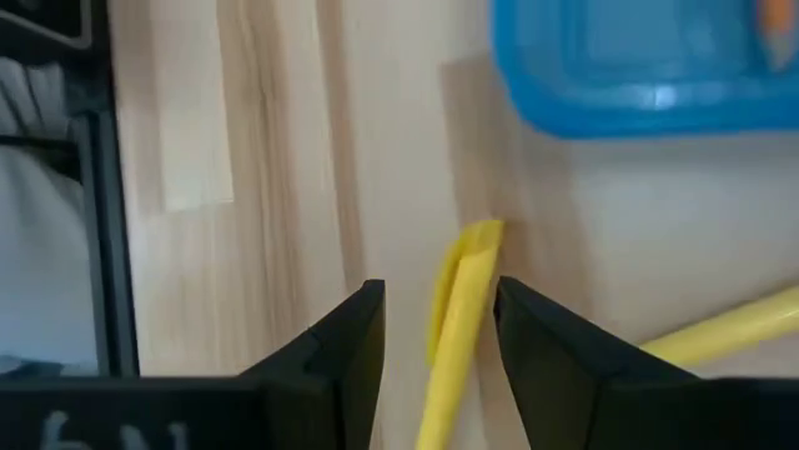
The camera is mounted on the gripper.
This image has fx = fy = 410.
Q1. what's the forward distance to the yellow pencil at (456, 318) from the fingertips along the approach axis
A1. ~10 mm

Q2. How should I move — left/right, up/down — so the gripper aims at the yellow pencil at (456, 318)?
A2. Right: 6 mm / down: 13 mm

